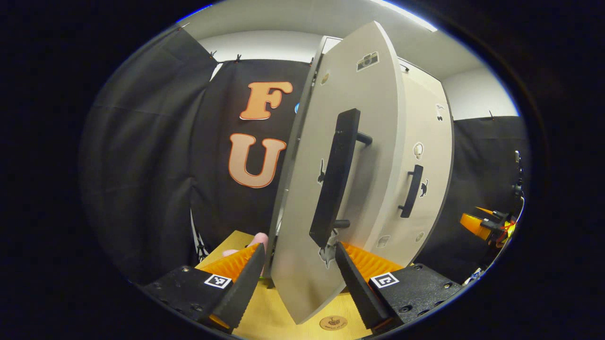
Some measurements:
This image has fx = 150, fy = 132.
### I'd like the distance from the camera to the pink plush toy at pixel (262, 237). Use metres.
approximately 0.479m

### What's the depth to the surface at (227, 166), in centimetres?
approximately 75.5cm

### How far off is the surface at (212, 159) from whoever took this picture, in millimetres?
approximately 728mm

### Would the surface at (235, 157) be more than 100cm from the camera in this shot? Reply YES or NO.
NO

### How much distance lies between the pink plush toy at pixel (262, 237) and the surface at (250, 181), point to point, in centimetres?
approximately 39.1cm

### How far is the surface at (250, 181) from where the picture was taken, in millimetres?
approximately 779mm

